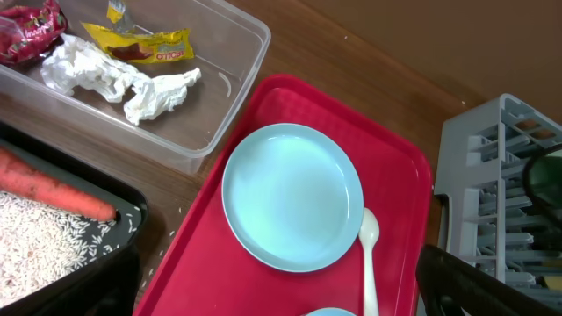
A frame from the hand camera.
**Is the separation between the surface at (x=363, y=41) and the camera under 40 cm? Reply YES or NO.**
NO

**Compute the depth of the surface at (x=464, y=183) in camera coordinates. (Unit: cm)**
40.6 cm

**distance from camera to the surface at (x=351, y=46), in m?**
0.511 m

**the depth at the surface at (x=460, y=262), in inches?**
3.1 in

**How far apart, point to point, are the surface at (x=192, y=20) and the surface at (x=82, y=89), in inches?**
6.0 in

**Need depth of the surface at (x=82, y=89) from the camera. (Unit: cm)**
33.0 cm

